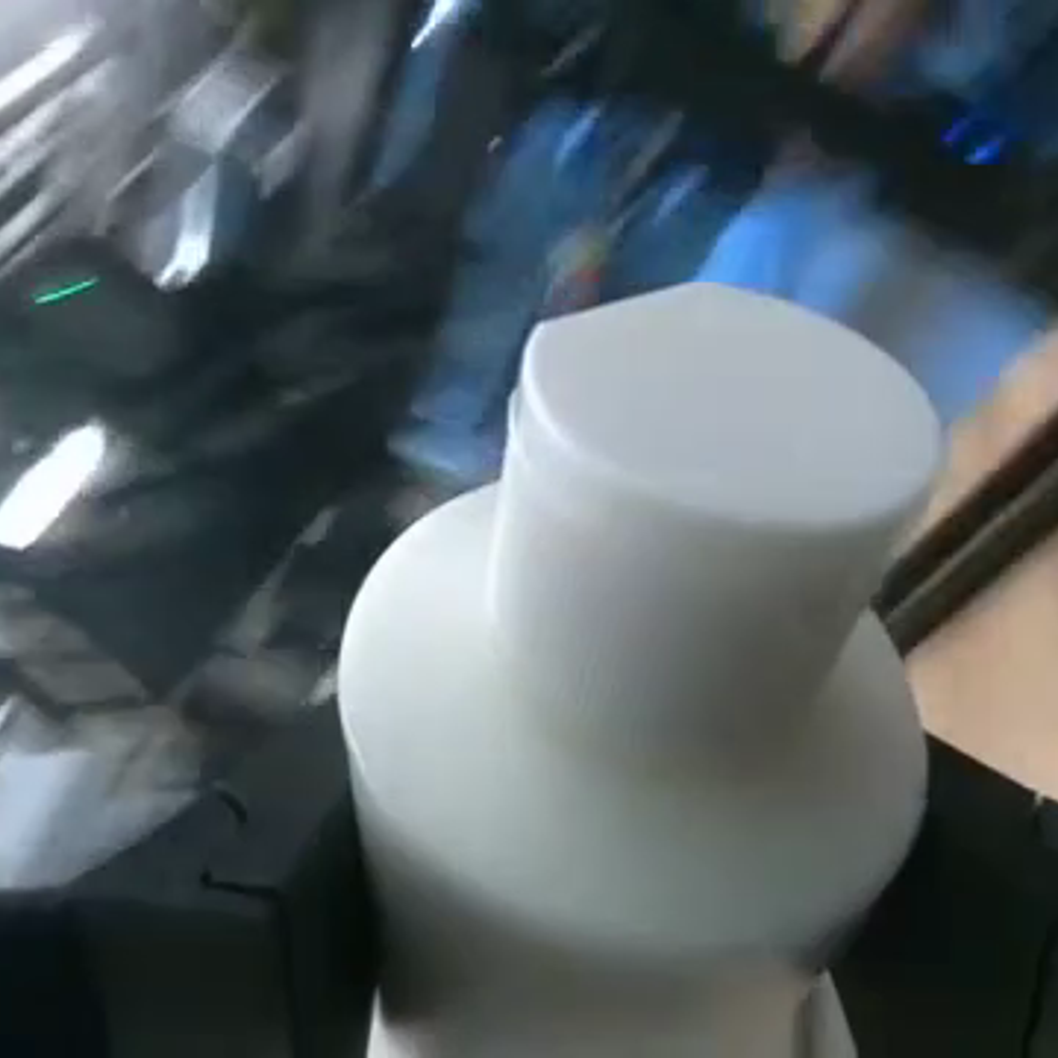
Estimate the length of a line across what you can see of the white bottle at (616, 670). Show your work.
Real size ~ 4.7 cm
Endpoints: (339, 670), (900, 670)
Size in the image = 900 - 339 = 561 px
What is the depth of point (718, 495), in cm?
5.7
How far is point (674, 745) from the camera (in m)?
0.067
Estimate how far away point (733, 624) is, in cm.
6.1
